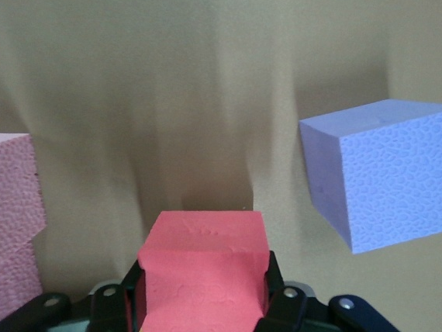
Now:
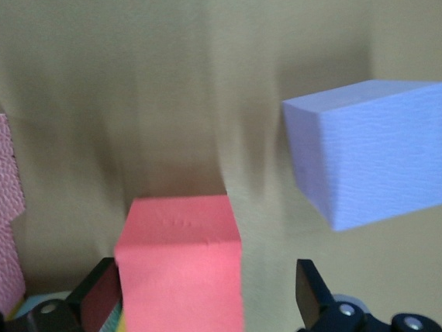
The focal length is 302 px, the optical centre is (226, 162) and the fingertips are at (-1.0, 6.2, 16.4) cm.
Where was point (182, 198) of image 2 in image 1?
[210, 211]
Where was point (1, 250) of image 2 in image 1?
[23, 266]
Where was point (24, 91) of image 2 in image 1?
[48, 111]
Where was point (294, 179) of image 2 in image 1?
[310, 197]
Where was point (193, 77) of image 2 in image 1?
[211, 98]
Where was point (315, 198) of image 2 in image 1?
[332, 218]
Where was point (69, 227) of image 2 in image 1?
[87, 243]
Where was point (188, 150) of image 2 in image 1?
[207, 168]
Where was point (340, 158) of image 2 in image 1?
[360, 182]
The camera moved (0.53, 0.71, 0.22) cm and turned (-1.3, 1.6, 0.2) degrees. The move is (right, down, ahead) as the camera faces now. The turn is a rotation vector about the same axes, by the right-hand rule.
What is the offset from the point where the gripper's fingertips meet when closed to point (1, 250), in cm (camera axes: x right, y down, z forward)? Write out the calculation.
Same point in image 1: (23, 266)
Lens distortion: small
Without the rotation = (23, 266) rotated by (1.3, -1.6, -0.2) degrees = (12, 261)
Disparity in x = 12 − 1 = 11 px
Pixels from centre = 12 − 226 = -214 px
Depth = (focal length × move right − pixels from centre × move ahead) / disparity = (302 × 0.53 − (-214) × 0.22) / 11 = (160.06 − (-47.08)) / 11 = 207.14 / 11 = 18.8 cm
Right of the camera ≈ -14.2 cm
Down from the camera ≈ 5.6 cm
Offset = (right, down, depth) − fingertips = (-14.2, 5.6, 18.8) − (-1.0, 6.2, 16.4) = (-13.2, -0.6, 2.4) cm
Would closing now pinch that exact spot? no
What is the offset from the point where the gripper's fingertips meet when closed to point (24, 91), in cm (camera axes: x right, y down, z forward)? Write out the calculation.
Same point in image 1: (48, 111)
Lens distortion: small
Without the rotation = (48, 111) rotated by (1.3, -1.6, -0.2) degrees = (35, 104)
Disparity in y = 104 − 91 = 13 px
Pixels from centre = 104 − 162 = -58 px
Depth = (focal length × move down − pixels from centre × move ahead) / disparity = (302 × 0.71 − (-58) × 0.22) / 13 = (214.42 − (-12.76)) / 13 = 227.18 / 13 = 17.5 cm
Right of the camera ≈ -11.9 cm
Down from the camera ≈ -4.2 cm
Offset = (right, down, depth) − fingertips = (-11.9, -4.2, 17.5) − (-1.0, 6.2, 16.4) = (-10.9, -10.4, 1.1) cm
Would closing now pinch that exact spot? no
